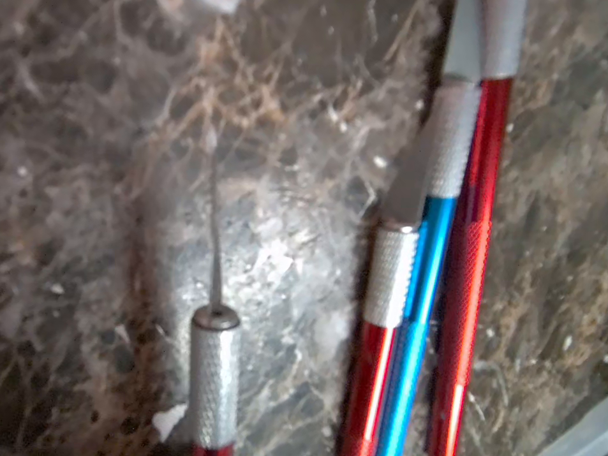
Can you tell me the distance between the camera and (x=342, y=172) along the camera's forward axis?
9.3 cm

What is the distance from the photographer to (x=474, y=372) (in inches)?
5.26

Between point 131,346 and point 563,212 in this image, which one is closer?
point 131,346

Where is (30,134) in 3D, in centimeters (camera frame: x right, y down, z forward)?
(-4.1, -1.4, 5.9)

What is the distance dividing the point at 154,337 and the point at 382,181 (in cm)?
5.7

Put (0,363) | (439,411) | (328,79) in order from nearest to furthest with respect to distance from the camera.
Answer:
(0,363)
(328,79)
(439,411)

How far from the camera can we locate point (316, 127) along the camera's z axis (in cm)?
8.7

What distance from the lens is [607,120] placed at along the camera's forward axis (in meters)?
0.136

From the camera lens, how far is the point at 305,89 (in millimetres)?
84

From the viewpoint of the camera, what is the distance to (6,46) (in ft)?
0.182

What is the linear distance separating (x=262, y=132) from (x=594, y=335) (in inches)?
5.44

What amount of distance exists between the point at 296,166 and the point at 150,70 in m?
0.032

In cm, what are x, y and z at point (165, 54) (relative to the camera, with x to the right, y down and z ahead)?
(-2.3, -2.6, 6.8)

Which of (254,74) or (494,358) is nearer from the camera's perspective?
(254,74)

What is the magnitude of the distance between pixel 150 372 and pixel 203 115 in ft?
0.151

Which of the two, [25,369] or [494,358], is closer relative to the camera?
[25,369]

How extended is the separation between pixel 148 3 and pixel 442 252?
0.075 meters

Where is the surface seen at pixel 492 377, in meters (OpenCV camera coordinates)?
(0.053, 0.042, 0.139)

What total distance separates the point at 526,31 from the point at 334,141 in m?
0.052

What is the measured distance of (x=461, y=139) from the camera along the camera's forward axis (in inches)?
3.83

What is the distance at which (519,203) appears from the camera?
12.5 cm

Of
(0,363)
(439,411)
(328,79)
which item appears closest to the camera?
(0,363)

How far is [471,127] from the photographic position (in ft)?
0.322
